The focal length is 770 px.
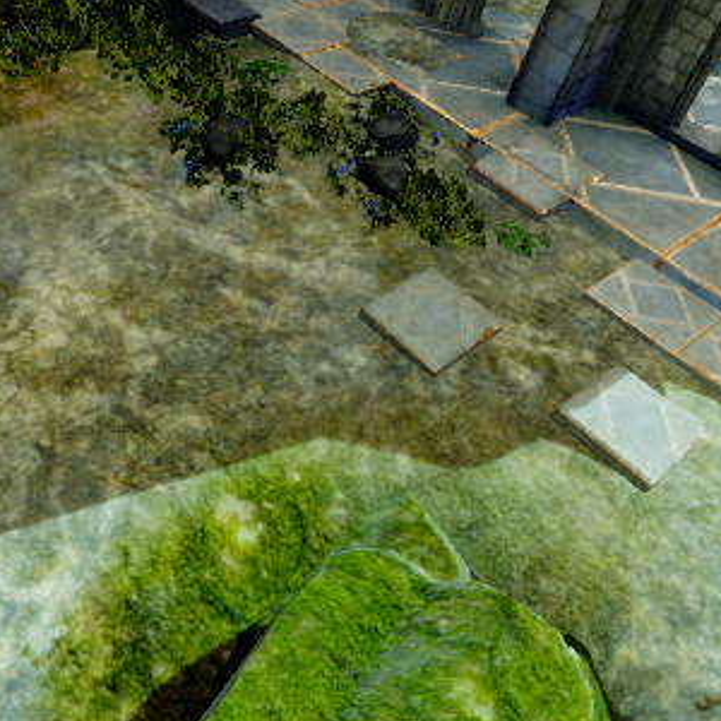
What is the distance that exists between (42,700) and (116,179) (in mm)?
5892

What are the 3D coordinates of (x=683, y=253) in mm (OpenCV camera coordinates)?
(3494, -1145, 9124)

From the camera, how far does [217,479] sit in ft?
20.7

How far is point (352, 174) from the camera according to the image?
9.33 m

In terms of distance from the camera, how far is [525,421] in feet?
23.6

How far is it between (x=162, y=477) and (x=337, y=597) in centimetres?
202

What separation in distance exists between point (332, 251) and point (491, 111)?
11.5 ft

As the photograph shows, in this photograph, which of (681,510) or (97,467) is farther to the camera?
(681,510)

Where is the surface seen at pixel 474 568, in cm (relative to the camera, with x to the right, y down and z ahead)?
(89, 172, 637)

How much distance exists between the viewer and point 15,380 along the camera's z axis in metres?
6.50

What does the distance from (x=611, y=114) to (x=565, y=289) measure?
3.75 metres

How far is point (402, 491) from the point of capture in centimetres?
659

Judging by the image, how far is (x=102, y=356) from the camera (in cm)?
690

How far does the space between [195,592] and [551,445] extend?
3392 millimetres

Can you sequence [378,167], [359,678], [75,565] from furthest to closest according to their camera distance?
[378,167], [75,565], [359,678]

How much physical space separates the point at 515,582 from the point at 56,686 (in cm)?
357

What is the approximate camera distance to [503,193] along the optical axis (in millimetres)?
9522

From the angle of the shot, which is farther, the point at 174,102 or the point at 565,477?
the point at 174,102

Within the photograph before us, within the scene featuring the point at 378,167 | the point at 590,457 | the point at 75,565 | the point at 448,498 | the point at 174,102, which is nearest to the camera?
the point at 75,565

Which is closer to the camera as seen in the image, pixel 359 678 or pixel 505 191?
pixel 359 678

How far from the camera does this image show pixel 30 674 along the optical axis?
4901 millimetres

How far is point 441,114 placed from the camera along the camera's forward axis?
10.6 meters

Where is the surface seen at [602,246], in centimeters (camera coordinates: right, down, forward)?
(268, -127, 930)
